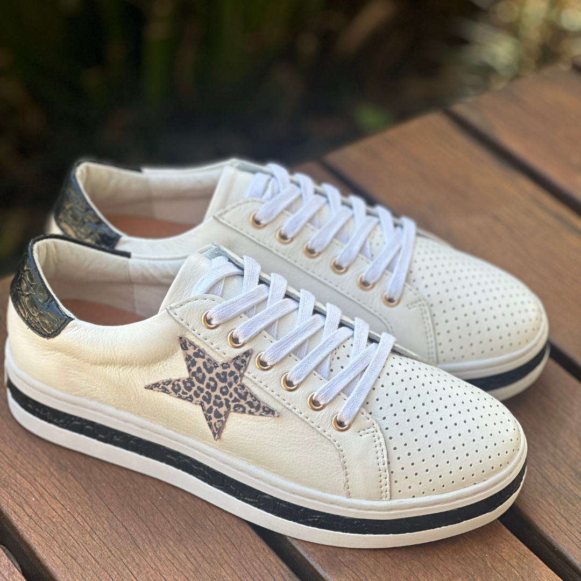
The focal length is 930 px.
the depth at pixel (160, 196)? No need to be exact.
21 in

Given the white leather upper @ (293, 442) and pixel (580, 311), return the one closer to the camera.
the white leather upper @ (293, 442)

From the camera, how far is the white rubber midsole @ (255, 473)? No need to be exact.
17 in

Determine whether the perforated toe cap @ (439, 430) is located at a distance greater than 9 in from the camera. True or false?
true

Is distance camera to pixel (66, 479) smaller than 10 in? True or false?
false

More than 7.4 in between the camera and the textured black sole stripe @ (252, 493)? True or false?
true

